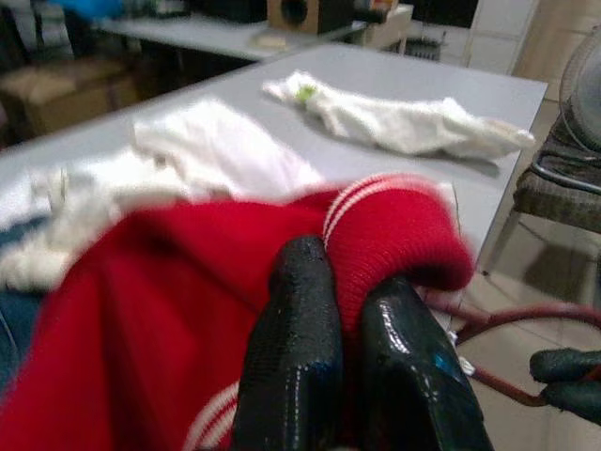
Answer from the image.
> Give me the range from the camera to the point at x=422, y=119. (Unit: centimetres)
Its depth is about 64.3 centimetres.
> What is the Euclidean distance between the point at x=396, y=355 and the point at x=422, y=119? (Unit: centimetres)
About 64.8 centimetres apart.
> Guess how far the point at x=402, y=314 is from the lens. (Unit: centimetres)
It's roughly 6.3 centimetres from the lens.
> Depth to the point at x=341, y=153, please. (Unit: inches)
I'd say 25.4 inches.
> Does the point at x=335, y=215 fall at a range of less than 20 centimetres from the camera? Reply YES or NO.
YES
